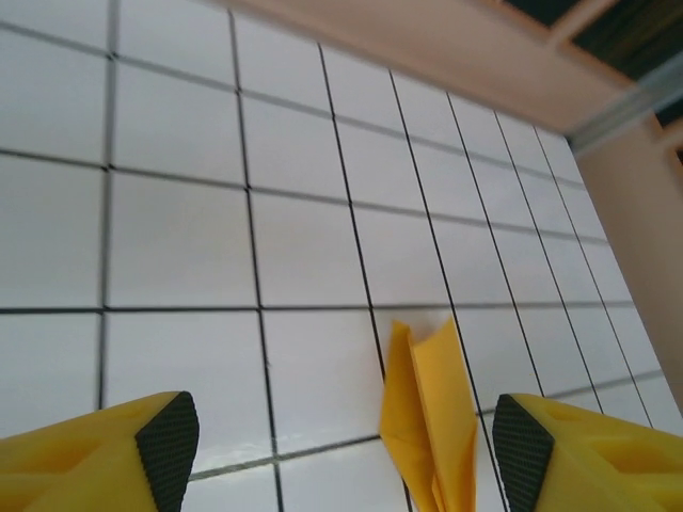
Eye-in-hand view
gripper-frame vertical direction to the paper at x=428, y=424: down
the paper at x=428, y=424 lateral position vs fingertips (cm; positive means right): +6.1
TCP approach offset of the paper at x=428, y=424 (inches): 5.8
